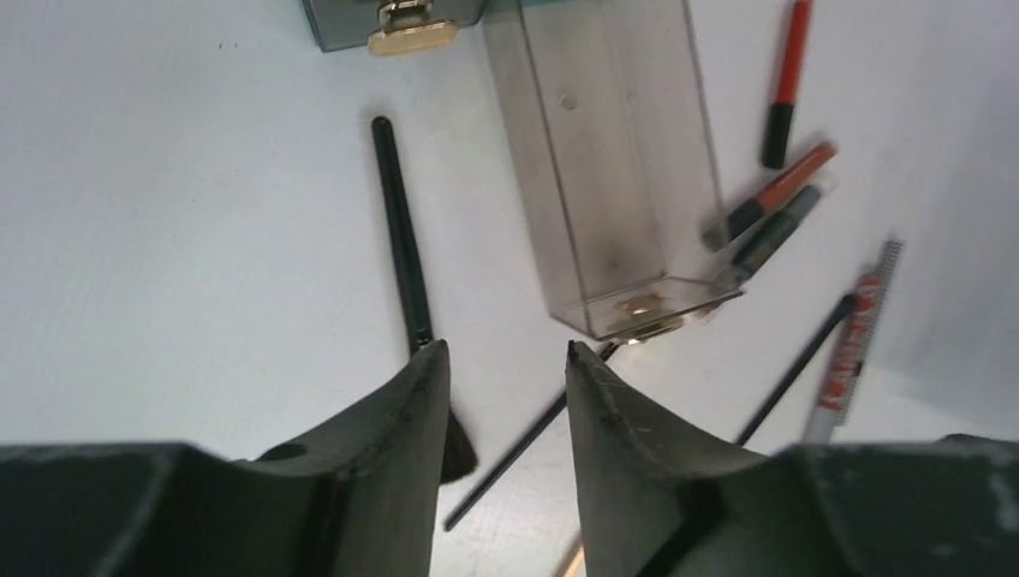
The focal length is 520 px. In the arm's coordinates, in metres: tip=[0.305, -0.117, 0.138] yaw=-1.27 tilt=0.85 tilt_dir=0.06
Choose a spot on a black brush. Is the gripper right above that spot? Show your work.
Black brush: pixel (458, 457)
Going straight down, the gripper lands at: (445, 308)
Offset right in the image ≈ 0.004 m
Offset up in the image ≈ -0.081 m
Image right, in the arm's axes = (cos(yaw), sin(yaw)) = (cos(-1.27), sin(-1.27)) = (0.296, -0.955)
Image up, in the arm's axes = (-sin(yaw), cos(yaw)) = (0.955, 0.296)
Move = offset right · image right + offset up · image up = 0.004 · (0.296, -0.955) + (-0.081) · (0.955, 0.296) = (-0.076, -0.028) m
New position = tip + move = (0.305, -0.117) + (-0.076, -0.028) = (0.229, -0.145) m
Distance to move = √((-0.076)² + (-0.028)²) = 0.081 m
Lined up (within 0.02 m)? 0.081 ≥ 0.02, so no
